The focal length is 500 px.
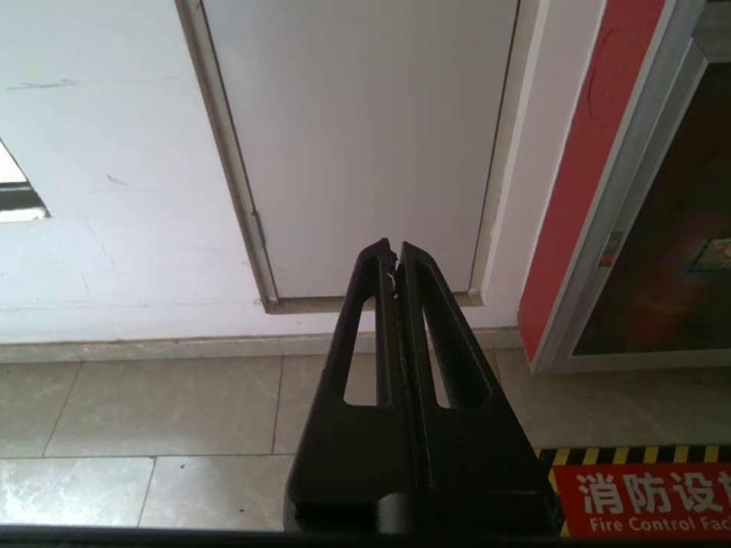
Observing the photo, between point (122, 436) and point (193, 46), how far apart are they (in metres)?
1.009

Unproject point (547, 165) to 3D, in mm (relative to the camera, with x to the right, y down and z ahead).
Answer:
(360, -216, 994)

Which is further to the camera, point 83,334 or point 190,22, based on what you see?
point 83,334

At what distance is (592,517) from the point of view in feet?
3.682

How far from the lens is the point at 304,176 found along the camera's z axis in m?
1.041

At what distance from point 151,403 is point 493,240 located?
101.2 cm

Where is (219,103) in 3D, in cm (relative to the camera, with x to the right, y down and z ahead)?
(-27.2, -31.9, 91.7)

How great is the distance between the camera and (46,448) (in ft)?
4.195

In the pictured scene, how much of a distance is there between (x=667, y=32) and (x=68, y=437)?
5.074ft

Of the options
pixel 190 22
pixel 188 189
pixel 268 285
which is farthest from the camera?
pixel 268 285

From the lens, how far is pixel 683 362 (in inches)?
46.79

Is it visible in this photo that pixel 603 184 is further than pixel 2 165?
No

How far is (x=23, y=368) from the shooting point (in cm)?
144.3

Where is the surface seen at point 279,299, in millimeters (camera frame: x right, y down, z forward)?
(-233, 67, 1337)

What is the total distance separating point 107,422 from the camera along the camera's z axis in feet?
4.332

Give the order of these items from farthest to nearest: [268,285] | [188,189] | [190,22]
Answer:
1. [268,285]
2. [188,189]
3. [190,22]

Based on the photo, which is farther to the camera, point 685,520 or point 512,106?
point 685,520

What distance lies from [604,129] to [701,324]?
566 millimetres

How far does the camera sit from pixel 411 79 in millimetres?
893

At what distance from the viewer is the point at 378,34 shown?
833 millimetres

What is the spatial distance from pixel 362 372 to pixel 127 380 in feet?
2.223

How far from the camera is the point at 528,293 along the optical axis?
47.37 inches

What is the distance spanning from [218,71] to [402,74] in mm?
327
